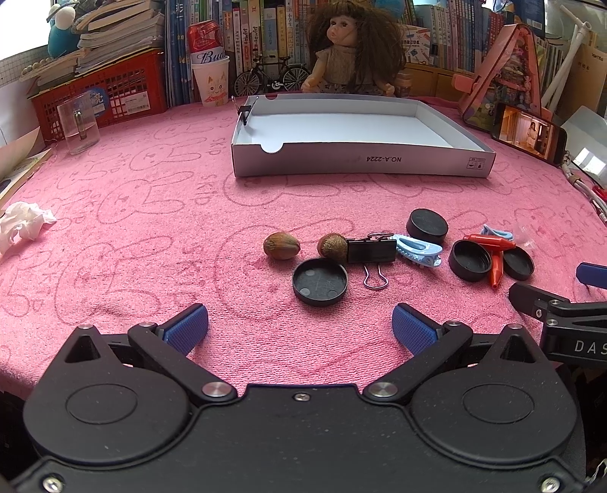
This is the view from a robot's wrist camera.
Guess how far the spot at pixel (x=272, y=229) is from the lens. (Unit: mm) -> 216 millimeters
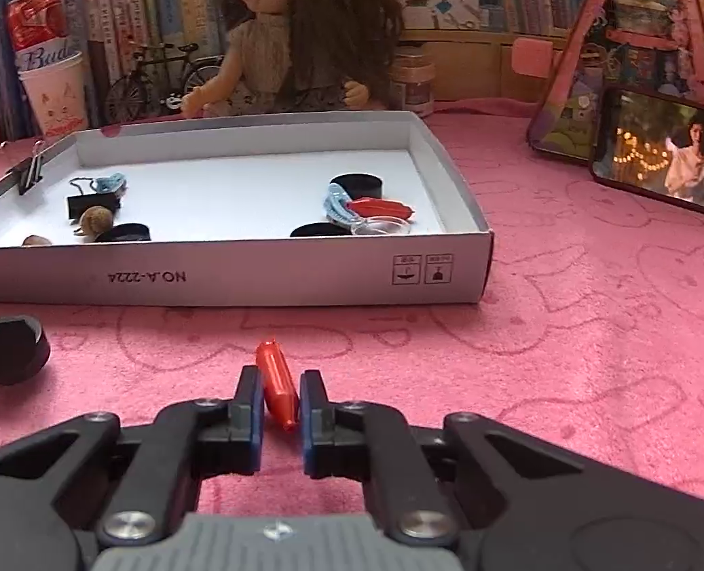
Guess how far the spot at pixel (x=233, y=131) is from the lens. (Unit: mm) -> 403 millimeters
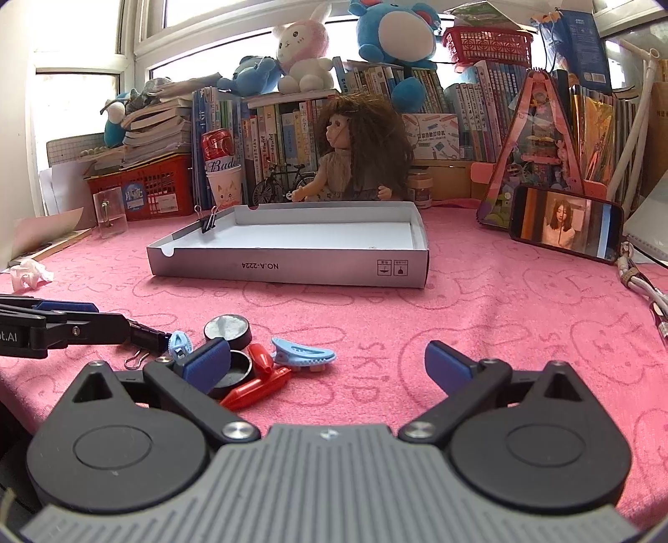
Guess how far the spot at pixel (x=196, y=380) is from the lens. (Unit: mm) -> 96 millimeters
